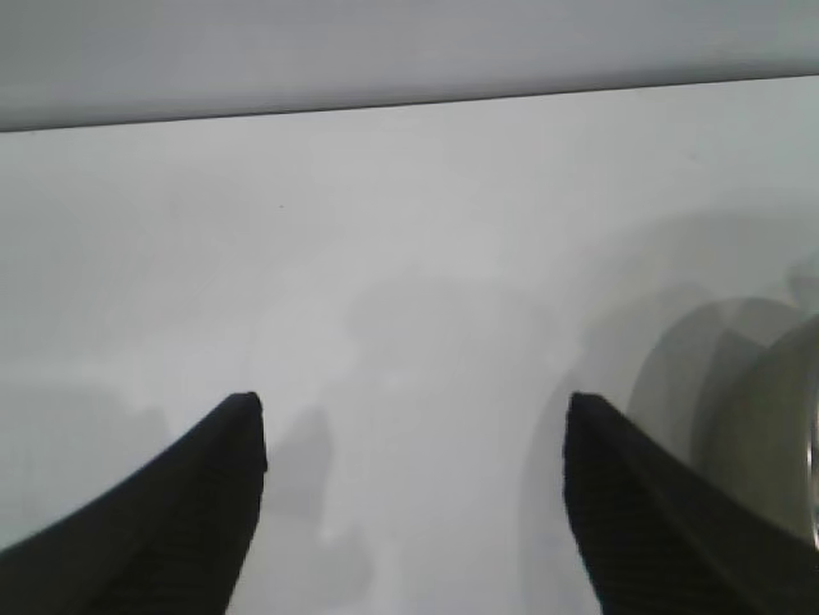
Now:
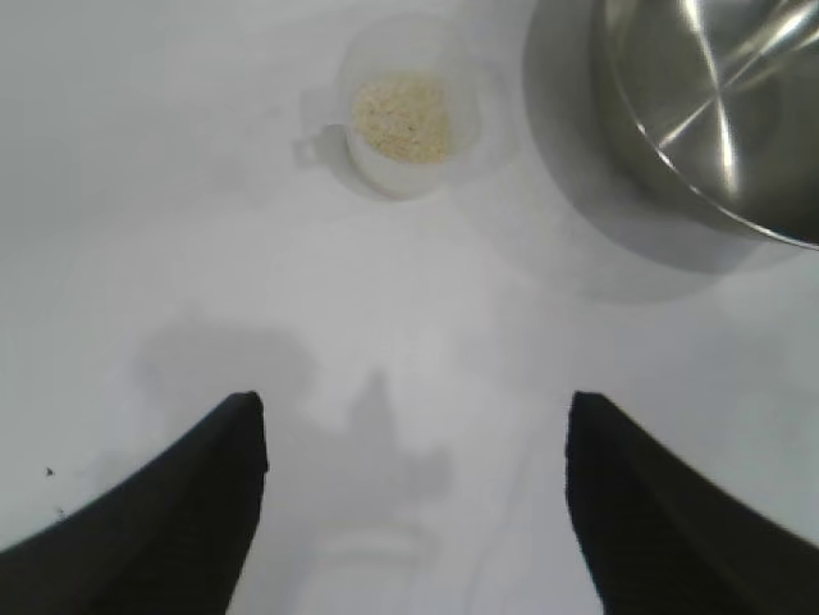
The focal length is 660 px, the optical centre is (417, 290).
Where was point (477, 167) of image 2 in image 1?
out of view
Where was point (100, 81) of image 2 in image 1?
out of view
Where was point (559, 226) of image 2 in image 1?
out of view
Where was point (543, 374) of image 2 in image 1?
out of view
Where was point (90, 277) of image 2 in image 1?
out of view
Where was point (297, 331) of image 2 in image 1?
out of view
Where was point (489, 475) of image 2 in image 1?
out of view
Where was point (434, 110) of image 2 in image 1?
out of view
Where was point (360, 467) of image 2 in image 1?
out of view
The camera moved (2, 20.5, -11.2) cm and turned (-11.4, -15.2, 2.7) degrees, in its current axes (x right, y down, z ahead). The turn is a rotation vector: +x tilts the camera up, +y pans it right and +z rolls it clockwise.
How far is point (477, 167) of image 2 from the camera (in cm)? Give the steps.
Match in image 1: out of view, so can't triangulate
Estimated depth ≈ 37.5 cm
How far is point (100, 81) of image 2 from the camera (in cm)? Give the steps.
Match in image 1: out of view, so can't triangulate
Estimated depth ≈ 35.2 cm
